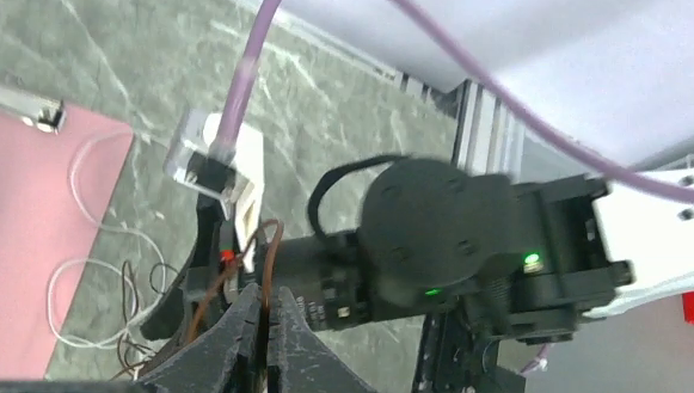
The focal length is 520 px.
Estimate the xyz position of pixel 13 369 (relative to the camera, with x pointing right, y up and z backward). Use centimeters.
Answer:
(-24.4, -12.6, -34.5)

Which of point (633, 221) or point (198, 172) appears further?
point (633, 221)

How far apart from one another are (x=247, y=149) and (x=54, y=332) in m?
0.241

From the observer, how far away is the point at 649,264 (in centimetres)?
26.3

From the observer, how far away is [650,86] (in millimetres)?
648

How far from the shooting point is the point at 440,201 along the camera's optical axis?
0.730ft

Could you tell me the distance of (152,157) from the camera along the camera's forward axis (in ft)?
1.494

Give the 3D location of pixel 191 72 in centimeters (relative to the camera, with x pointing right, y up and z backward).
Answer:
(-15.4, 12.3, -50.6)

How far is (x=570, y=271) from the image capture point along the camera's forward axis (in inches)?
10.71

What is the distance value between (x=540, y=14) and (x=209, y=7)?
0.352 metres

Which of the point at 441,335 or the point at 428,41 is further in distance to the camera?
the point at 428,41

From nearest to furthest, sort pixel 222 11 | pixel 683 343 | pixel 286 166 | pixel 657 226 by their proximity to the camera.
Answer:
pixel 657 226, pixel 286 166, pixel 222 11, pixel 683 343

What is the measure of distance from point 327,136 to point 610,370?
428 mm

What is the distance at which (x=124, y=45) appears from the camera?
48.3 centimetres

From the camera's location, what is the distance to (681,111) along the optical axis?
26.41 inches

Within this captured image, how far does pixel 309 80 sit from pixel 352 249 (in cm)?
33.3

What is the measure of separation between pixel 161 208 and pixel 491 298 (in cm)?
29.6

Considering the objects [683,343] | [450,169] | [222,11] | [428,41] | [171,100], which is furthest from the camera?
[683,343]

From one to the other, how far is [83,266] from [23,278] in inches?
1.74

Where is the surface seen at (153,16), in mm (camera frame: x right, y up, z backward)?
(-194, 181, -510)

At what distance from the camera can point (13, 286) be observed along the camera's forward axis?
364mm

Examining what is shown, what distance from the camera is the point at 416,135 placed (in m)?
0.615

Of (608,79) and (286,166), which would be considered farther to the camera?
(608,79)
